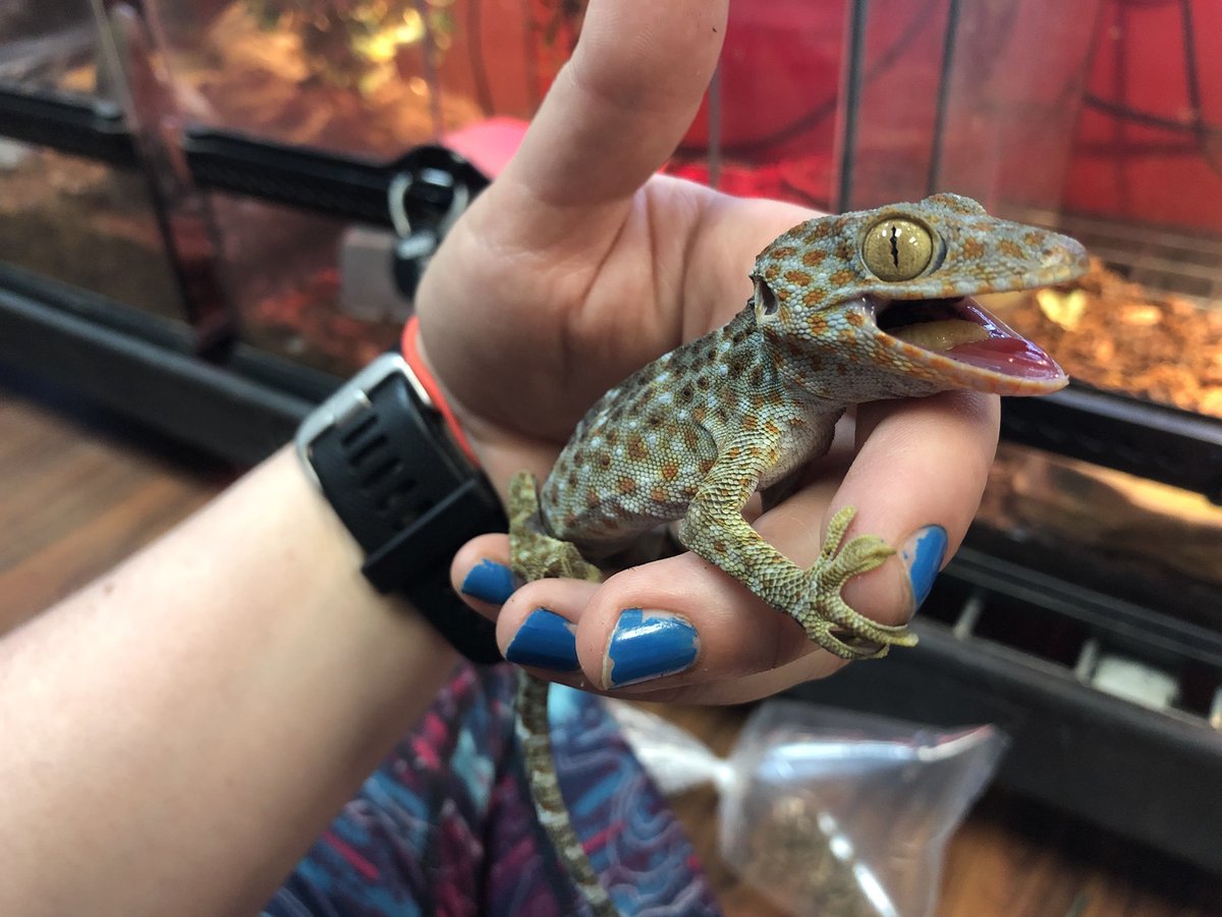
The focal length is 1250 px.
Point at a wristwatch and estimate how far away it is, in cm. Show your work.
Pixel: (403, 493)
Endpoints: (352, 378), (482, 661)
Apparent size = √((482 - 352)² + (661 - 378)²) = 311 px
Real size ≈ 5.6 cm
Distance from the camera = focal length · real size / apparent size = 1250 · 5.6 / 311 = 22.5 cm
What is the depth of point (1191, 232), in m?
0.297
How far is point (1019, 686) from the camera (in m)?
0.273
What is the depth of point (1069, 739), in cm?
27.2
